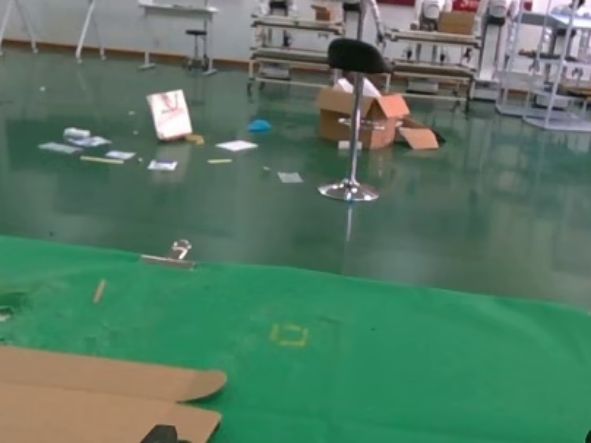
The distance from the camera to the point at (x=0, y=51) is 235 in.
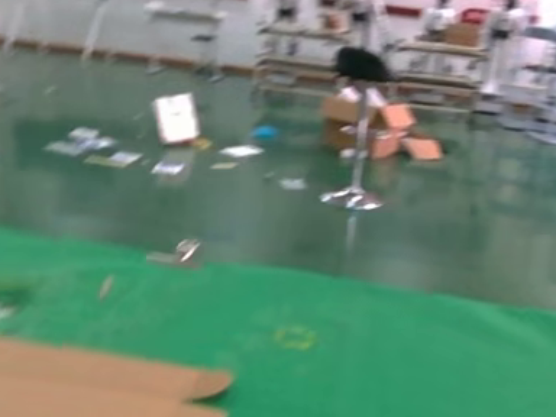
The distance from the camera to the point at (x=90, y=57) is 241 in.
